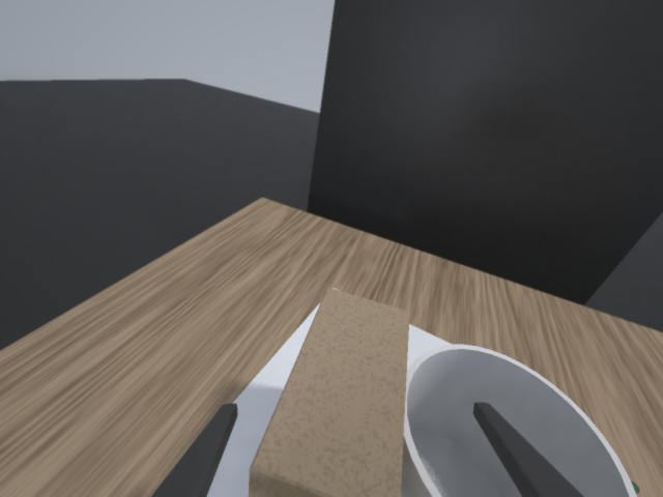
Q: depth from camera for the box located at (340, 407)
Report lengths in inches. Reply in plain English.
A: From the viewpoint of this photo, the box located at (340, 407) is 4 in away.
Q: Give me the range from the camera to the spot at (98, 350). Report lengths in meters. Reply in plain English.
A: The spot at (98, 350) has a depth from the camera of 0.22 m.
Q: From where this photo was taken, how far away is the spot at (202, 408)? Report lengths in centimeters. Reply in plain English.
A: The spot at (202, 408) lies at roughly 20 cm from the camera.
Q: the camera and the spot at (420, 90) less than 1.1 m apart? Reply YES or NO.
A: YES
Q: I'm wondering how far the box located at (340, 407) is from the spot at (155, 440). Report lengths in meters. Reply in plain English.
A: Straight-line distance, the spot at (155, 440) to the box located at (340, 407): 0.14 m.
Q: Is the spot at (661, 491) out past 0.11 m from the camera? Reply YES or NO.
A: YES
